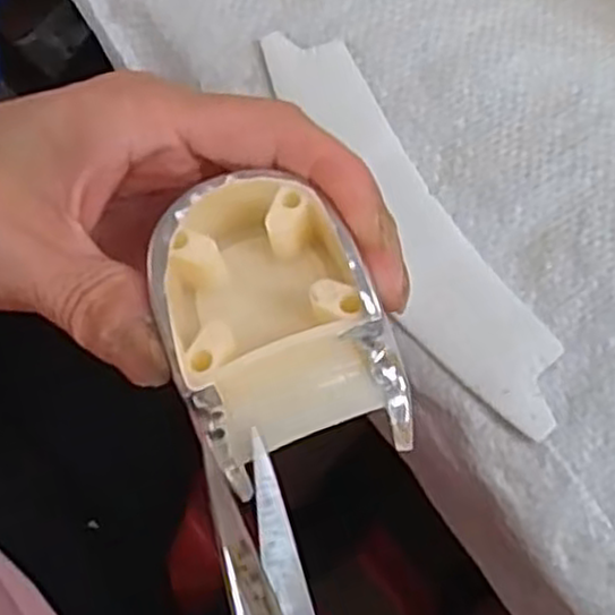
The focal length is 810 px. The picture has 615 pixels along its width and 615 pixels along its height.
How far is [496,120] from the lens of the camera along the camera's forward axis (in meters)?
0.264

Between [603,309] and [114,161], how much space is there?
148 mm

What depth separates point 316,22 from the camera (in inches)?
11.10

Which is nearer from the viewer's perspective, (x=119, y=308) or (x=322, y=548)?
(x=119, y=308)

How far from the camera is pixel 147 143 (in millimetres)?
192

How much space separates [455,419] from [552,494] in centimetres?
3.5

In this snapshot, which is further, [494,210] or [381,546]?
[381,546]

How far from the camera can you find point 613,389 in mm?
236

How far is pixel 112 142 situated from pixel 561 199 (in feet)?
0.464

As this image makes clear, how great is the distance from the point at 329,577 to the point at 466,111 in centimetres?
58.5

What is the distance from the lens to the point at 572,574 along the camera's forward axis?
0.754 feet

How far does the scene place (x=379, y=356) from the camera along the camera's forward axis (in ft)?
0.587

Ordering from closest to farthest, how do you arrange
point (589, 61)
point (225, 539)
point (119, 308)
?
point (225, 539) < point (119, 308) < point (589, 61)

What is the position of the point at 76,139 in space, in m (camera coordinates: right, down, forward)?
(-0.054, -0.040, 0.193)

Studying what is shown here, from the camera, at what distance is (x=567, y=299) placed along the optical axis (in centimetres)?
24.5

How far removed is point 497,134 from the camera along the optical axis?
0.263 metres

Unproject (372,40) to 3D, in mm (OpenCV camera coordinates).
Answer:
(23, -94, 277)

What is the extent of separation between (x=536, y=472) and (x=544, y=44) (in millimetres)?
144

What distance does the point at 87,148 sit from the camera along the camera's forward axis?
19.3 cm

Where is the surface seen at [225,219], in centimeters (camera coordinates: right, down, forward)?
(-2.0, -2.2, 20.1)

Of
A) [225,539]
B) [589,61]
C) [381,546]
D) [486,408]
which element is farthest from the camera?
[381,546]

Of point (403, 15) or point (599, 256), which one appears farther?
point (403, 15)
